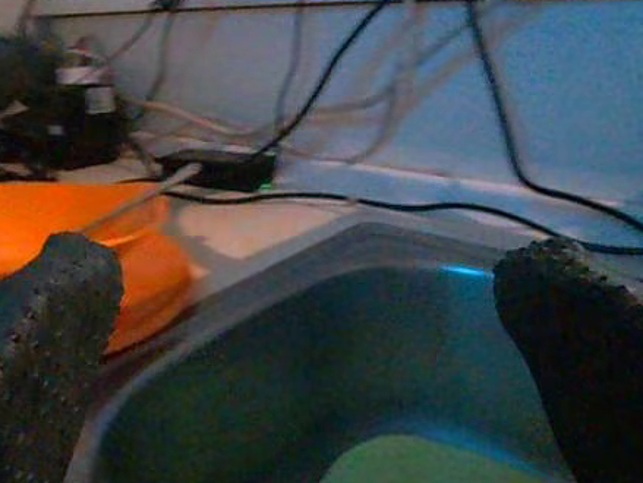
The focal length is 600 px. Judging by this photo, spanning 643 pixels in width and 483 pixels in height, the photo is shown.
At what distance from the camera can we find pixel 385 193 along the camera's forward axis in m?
0.59

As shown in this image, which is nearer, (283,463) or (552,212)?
(283,463)

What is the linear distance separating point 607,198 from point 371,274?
0.20 metres

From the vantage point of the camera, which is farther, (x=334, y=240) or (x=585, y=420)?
(x=334, y=240)

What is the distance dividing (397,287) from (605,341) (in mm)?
394

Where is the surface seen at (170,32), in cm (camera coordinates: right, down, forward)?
(-19.1, -26.3, 71.3)

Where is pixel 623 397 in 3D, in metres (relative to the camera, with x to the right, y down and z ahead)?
(0.037, 0.019, 0.078)

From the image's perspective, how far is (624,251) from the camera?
466 millimetres

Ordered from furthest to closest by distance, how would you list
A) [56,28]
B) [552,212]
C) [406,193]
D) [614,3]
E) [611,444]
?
1. [56,28]
2. [406,193]
3. [552,212]
4. [614,3]
5. [611,444]

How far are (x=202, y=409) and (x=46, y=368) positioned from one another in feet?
1.02

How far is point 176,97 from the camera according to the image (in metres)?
0.74

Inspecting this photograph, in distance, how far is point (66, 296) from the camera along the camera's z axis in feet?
0.26

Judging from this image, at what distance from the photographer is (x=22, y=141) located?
0.73 metres

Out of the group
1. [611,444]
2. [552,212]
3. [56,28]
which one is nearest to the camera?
[611,444]

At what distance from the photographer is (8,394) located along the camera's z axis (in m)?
0.06

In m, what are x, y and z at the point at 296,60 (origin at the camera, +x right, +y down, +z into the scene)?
(-0.028, -0.190, 0.607)

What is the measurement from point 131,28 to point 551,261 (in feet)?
2.58

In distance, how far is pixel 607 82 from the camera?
1.495 feet

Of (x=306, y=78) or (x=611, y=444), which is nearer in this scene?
(x=611, y=444)

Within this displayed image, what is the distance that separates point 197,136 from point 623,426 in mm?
698

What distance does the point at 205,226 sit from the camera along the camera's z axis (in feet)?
1.81

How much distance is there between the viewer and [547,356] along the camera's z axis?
0.09 metres

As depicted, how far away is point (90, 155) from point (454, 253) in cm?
50.5
